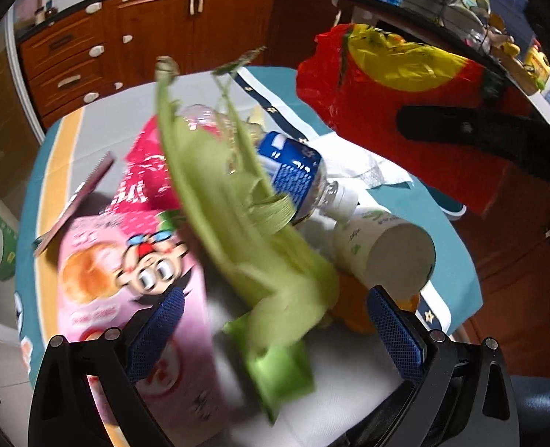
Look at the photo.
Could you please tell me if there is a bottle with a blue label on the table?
Yes, there is.
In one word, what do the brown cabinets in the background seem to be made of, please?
Wood
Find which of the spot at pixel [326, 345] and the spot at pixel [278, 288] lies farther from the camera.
The spot at pixel [326, 345]
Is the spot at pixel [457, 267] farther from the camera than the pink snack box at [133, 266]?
Yes
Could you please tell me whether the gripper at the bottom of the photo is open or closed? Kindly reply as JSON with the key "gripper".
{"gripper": "open"}
